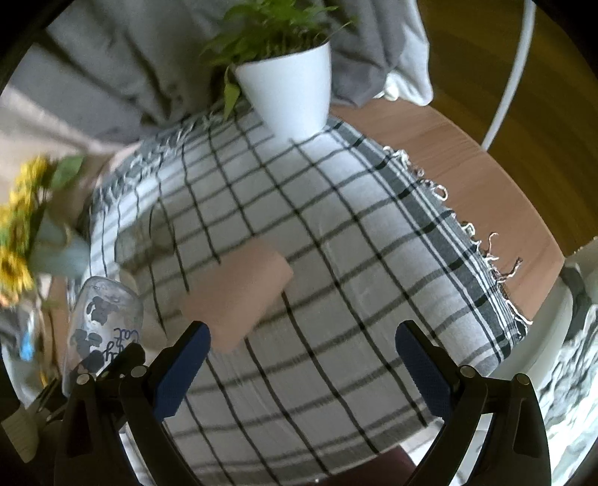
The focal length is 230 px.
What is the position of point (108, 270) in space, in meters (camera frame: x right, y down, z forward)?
(-0.372, 0.027, 0.324)

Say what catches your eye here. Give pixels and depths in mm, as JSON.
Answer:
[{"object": "wooden worktop", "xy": [467, 179], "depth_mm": 274}, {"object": "green plant", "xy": [287, 93], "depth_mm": 255}, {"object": "white checked cloth", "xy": [336, 239], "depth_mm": 270}]

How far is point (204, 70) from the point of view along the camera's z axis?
0.28 metres

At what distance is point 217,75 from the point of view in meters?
0.32

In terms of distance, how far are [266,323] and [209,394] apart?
0.389 ft

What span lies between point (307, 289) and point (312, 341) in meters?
0.06

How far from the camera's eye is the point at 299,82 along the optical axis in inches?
9.45

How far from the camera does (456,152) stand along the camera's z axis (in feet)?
0.97

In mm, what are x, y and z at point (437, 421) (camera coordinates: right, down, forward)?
(150, 183, 171)

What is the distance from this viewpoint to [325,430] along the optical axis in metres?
0.19

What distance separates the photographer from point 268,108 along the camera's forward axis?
0.947ft

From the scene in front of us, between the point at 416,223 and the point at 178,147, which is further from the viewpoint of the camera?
the point at 178,147

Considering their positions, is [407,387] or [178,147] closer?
[407,387]

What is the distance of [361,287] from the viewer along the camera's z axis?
0.24 m

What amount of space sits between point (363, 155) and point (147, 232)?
37.4cm

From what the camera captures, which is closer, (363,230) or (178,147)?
(363,230)

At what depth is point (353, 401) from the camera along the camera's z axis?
201 mm

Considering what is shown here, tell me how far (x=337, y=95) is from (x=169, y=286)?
0.45 metres
